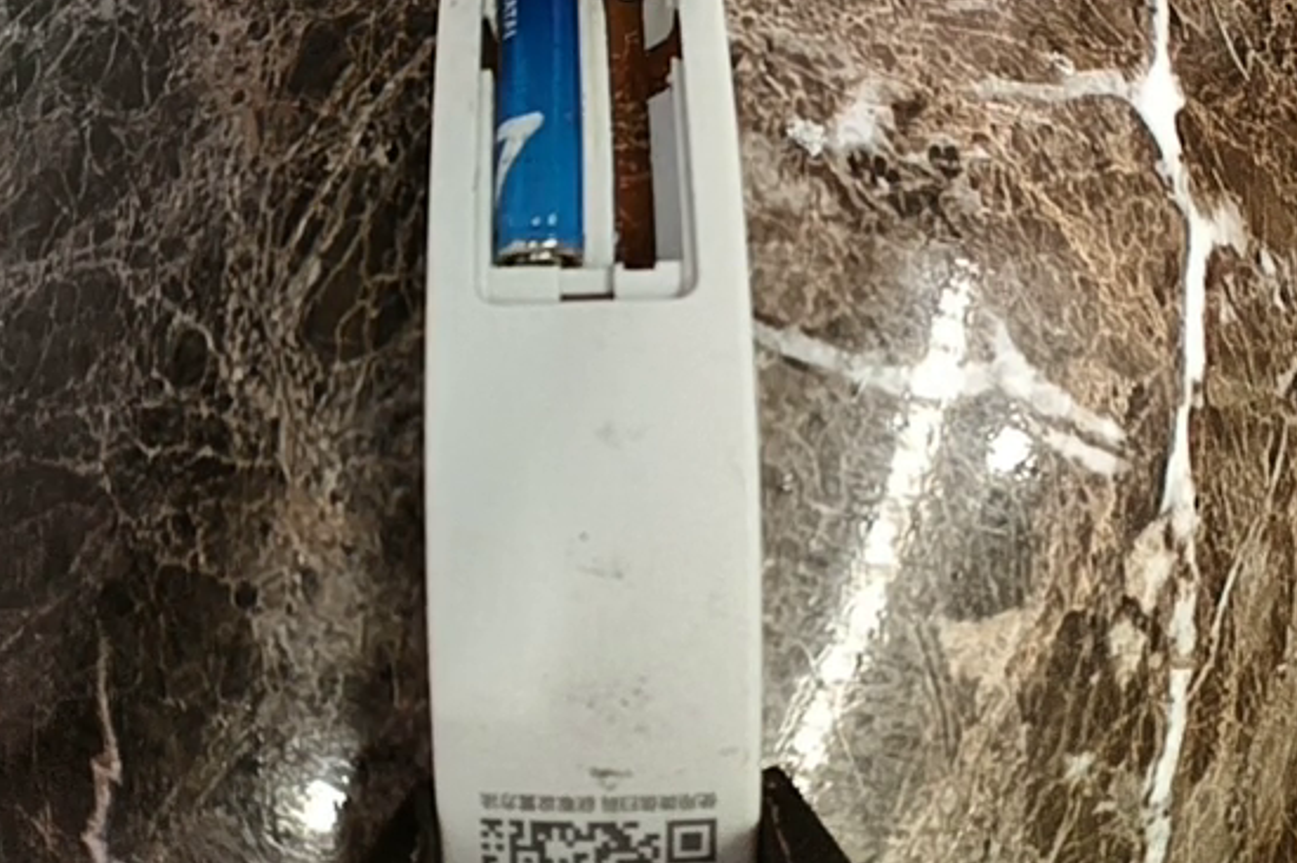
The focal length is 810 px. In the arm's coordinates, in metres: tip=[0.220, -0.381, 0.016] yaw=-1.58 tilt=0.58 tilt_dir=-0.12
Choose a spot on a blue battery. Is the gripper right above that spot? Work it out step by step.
Blue battery: pixel (541, 215)
Going straight down, the gripper lands at: (598, 799)
Gap right in the picture ≈ -0.007 m
Gap up in the picture ≈ 0.071 m
Picture right, in the arm's axes = (cos(yaw), sin(yaw)) = (cos(-1.58), sin(-1.58)) = (-0.009, -1.000)
Picture up, in the arm's axes = (-sin(yaw), cos(yaw)) = (1.000, -0.009)
Move = gap right × picture right + gap up × picture up = -0.007 × (-0.009, -1.000) + 0.071 × (1.000, -0.009) = (0.071, 0.006) m
Goal = tip + move = (0.220, -0.381) + (0.071, 0.006) = (0.291, -0.375) m
Distance to move = √(0.071² + 0.006²) = 0.071 m
Lined up (within 0.02 m)? 0.071 ≥ 0.02, so no
